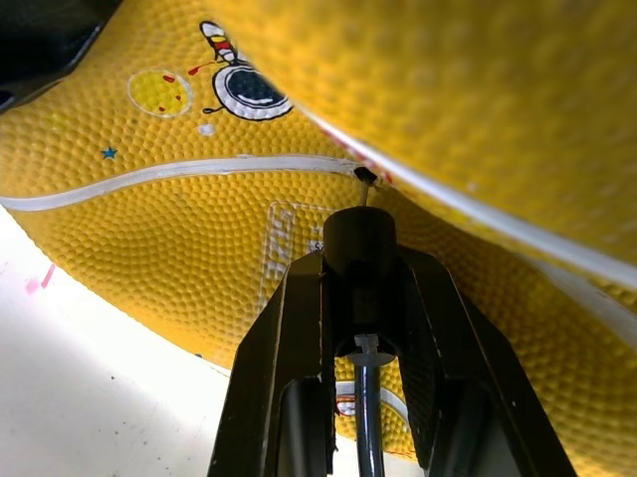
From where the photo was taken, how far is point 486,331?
65 mm

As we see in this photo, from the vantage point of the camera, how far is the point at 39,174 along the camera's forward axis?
3.79 inches

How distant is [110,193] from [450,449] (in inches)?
3.81

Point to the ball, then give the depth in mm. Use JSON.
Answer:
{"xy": [190, 230], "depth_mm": 106}

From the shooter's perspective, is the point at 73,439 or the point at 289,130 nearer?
the point at 289,130

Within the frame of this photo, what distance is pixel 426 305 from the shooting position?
0.07 meters

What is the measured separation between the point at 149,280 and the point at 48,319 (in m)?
0.14

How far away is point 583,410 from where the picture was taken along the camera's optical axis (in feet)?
0.24

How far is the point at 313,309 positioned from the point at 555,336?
0.05 m

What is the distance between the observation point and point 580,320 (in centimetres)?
7.6

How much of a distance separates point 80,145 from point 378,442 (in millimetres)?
104

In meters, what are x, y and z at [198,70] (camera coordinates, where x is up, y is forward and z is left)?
(0.040, 0.096, 0.029)

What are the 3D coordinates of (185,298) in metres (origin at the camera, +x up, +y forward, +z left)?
(-0.017, 0.104, 0.035)

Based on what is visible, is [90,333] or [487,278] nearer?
[487,278]

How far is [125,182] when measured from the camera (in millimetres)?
102

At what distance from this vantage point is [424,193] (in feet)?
0.21

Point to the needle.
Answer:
(364,192)

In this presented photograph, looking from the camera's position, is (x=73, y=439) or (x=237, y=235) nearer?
(x=237, y=235)

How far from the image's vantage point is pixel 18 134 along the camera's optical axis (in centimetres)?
9.2
